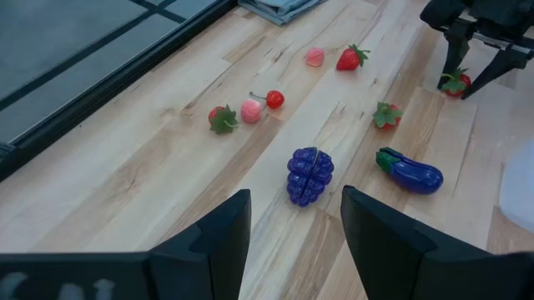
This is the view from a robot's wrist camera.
<question>Does nudging the eggplant at pixel (414, 175) on its right side, as the camera sees it, move it farther or closer, relative to the roundish purple fruit at pixel (310, 166)?
Options: closer | farther</question>
<answer>closer</answer>
<question>To place a caption next to the eggplant at pixel (414, 175) outside the gap between the eggplant at pixel (414, 175) and the gripper, should it sit to the right or left of the eggplant at pixel (414, 175)?
Options: left | right</question>
<answer>right</answer>
